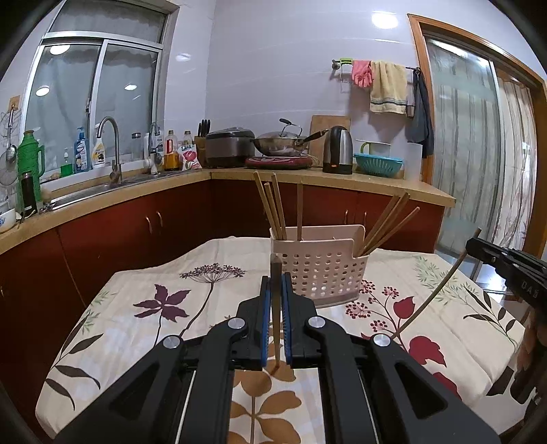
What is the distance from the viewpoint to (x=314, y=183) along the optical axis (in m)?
0.810

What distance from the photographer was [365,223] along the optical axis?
78.2cm

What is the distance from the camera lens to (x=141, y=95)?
1.116m

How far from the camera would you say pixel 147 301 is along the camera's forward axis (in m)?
0.370

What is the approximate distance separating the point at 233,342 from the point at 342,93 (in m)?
1.452

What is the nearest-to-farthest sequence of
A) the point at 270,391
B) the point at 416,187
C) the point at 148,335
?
the point at 270,391, the point at 148,335, the point at 416,187

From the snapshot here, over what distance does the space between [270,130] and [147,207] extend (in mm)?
1026

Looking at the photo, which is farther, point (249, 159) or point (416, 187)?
point (249, 159)

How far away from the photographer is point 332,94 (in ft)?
3.677

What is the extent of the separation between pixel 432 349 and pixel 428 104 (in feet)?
4.175

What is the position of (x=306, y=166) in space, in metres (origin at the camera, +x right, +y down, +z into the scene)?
(0.169, -0.343, 1.084)

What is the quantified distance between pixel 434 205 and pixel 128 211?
114.9 centimetres

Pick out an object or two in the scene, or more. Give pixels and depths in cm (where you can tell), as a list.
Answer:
- L-shaped kitchen counter (342, 177): 80.7 cm
- wooden chopstick (275, 342)
- table (137, 307): 34.4 cm
- pink perforated utensil holder (321, 270): 35.2 cm

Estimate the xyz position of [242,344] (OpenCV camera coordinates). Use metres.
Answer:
(-0.012, 0.043, 0.069)

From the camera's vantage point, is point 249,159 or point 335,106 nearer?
point 249,159

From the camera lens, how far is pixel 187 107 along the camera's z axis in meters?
1.356

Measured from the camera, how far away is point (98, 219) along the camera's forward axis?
1.676 ft

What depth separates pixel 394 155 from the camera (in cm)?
109.3
